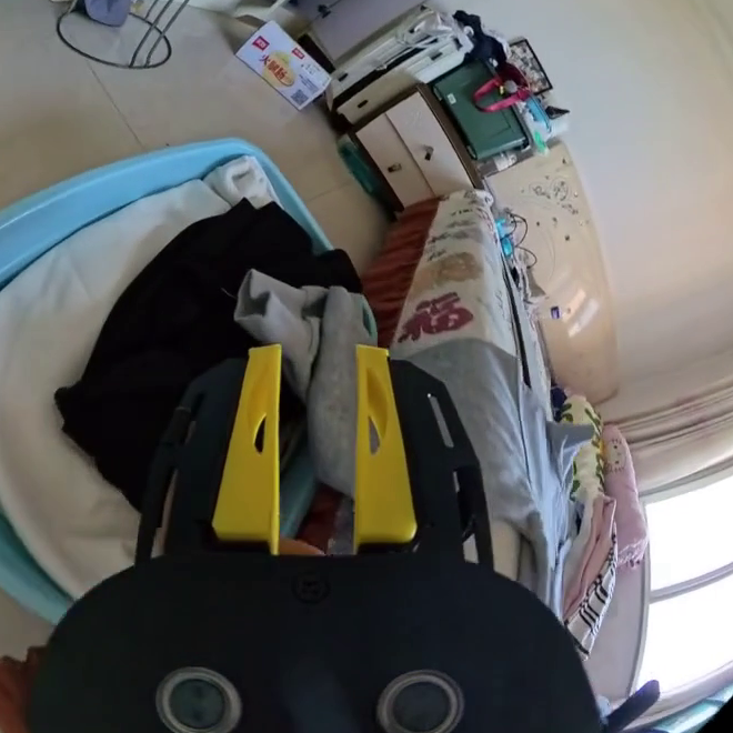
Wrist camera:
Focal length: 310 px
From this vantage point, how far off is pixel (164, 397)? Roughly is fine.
26 centimetres.

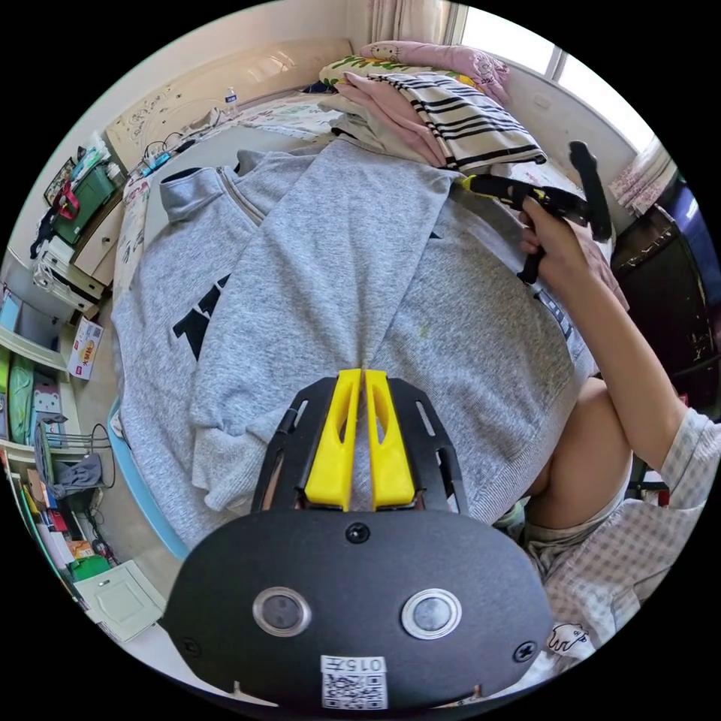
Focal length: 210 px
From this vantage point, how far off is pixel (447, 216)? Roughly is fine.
24 centimetres.

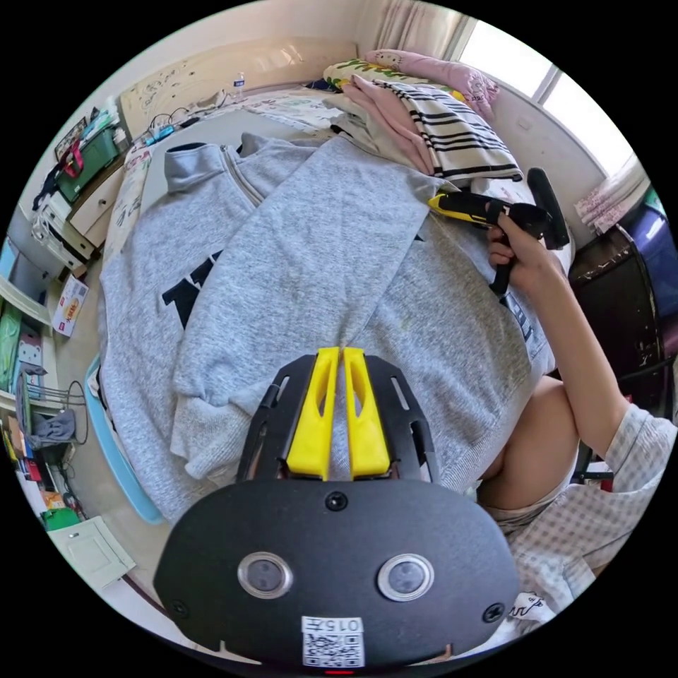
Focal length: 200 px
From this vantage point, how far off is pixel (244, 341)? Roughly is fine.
18 centimetres.

